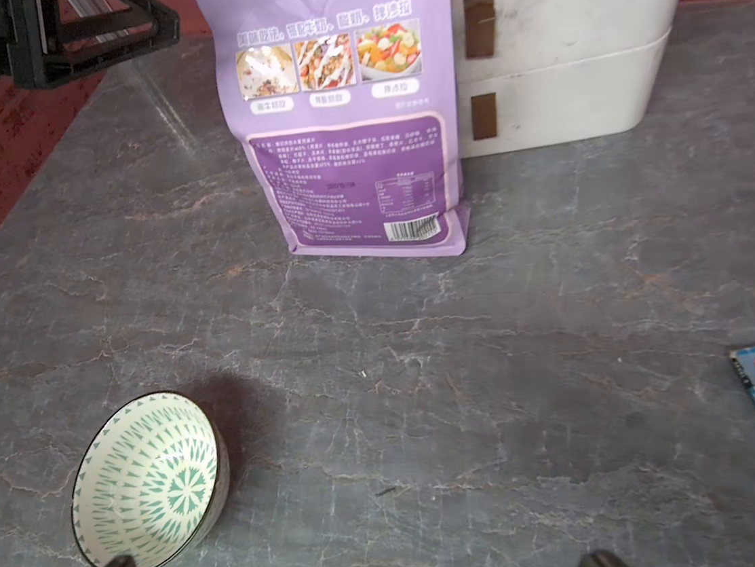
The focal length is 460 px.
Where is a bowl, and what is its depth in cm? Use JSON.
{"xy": [152, 483], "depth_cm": 36.4}
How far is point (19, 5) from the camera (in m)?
0.210
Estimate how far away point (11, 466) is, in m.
0.431
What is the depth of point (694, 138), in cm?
37.8
